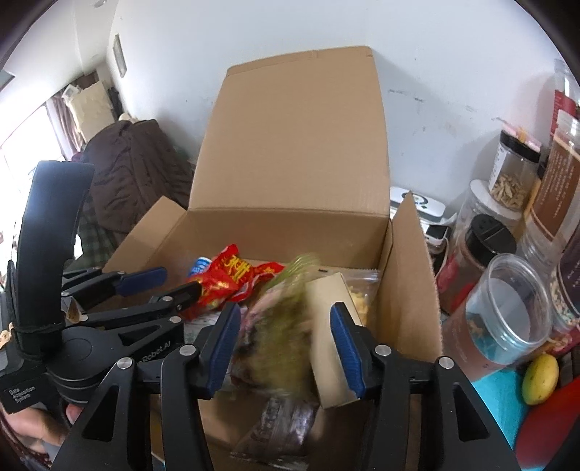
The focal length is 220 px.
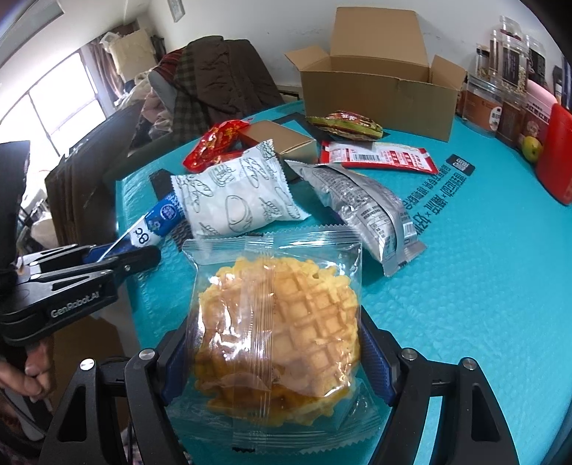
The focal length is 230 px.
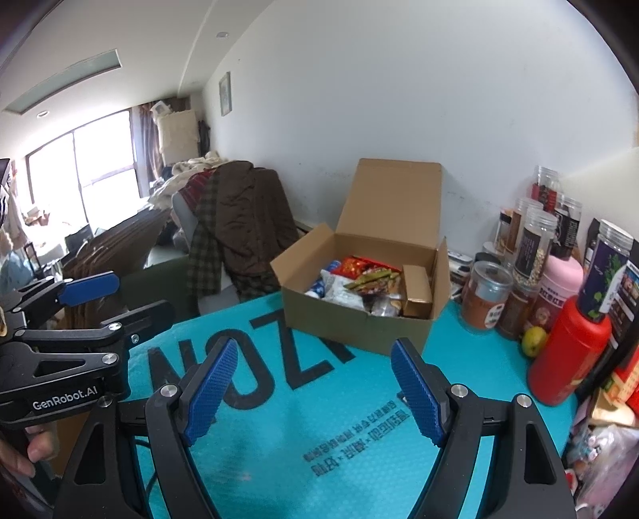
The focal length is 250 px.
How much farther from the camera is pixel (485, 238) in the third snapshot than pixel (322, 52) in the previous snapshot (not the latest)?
11.5 centimeters
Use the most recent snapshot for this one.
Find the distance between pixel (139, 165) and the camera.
247.2 centimeters
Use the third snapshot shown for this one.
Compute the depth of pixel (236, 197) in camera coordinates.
86.1 centimeters
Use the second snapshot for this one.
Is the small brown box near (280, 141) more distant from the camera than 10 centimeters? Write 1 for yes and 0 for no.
1
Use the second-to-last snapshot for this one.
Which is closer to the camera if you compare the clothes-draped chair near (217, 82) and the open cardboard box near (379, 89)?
the open cardboard box
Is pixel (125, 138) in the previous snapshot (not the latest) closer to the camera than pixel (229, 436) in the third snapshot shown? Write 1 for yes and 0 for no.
0
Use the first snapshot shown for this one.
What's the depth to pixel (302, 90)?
22.3 centimeters
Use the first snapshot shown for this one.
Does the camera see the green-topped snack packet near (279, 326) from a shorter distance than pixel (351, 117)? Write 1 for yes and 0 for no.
1
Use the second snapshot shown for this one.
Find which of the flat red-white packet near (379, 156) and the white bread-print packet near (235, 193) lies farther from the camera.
the flat red-white packet
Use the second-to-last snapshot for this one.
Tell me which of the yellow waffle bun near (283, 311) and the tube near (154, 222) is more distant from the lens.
the tube
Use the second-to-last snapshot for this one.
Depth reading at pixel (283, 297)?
9.9 centimeters
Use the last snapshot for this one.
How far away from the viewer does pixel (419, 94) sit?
47.7 centimeters
